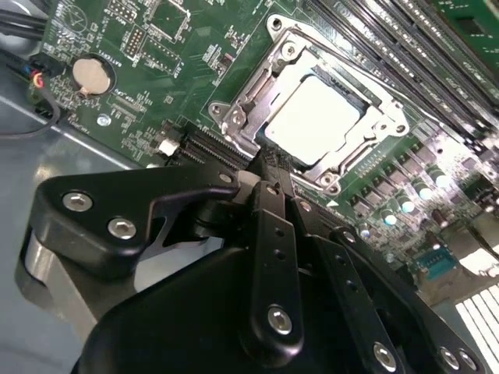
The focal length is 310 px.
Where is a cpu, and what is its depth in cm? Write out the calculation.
Location: (310, 118)
Endpoints: (289, 153), (338, 93)
Apparent size = sqrt((338 - 289)^2 + (153 - 93)^2) = 77 px
Physical size: about 4.3 cm
Depth = focal length * physical size / apparent size = 310 * 4.3 / 77 = 17.3 cm
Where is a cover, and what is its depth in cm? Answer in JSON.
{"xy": [337, 160], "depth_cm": 18.9}
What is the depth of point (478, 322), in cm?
20.0
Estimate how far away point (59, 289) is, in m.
0.069
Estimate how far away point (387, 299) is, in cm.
9.5
